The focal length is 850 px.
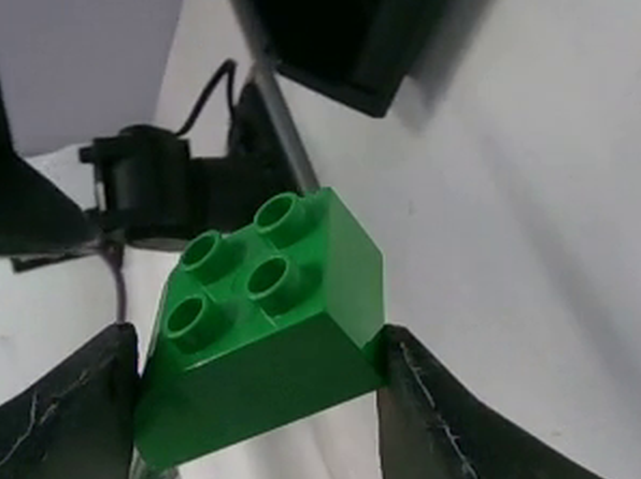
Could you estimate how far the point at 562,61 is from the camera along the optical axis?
386mm

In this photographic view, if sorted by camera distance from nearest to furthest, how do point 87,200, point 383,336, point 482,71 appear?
point 383,336 < point 482,71 < point 87,200

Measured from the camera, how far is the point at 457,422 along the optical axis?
9.6 cm

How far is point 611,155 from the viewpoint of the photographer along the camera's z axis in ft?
1.190

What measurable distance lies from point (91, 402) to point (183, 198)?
0.512 m

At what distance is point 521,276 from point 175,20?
0.593 meters

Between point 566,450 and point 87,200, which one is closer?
point 566,450

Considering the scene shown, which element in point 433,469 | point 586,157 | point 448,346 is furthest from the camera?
point 448,346

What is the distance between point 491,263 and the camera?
441 millimetres

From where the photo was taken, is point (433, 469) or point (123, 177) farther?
point (123, 177)

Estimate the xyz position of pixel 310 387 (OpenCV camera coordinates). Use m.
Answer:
(-0.002, 0.023, 0.133)

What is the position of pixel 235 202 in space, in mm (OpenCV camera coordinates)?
(-65, -28, 642)

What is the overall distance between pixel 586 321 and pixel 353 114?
0.242 metres

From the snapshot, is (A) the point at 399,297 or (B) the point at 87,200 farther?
(B) the point at 87,200

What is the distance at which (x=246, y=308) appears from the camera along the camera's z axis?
13.4 centimetres

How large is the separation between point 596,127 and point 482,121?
8.3 centimetres

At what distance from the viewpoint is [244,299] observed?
0.445 feet

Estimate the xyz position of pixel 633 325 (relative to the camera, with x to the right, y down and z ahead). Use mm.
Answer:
(130, 36, 356)

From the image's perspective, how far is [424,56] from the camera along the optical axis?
48.6 cm

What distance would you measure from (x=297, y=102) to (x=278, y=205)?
0.510 m

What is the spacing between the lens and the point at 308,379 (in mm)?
132

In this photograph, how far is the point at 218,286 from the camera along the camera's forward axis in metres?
0.143

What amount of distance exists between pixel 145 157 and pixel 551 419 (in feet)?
1.098
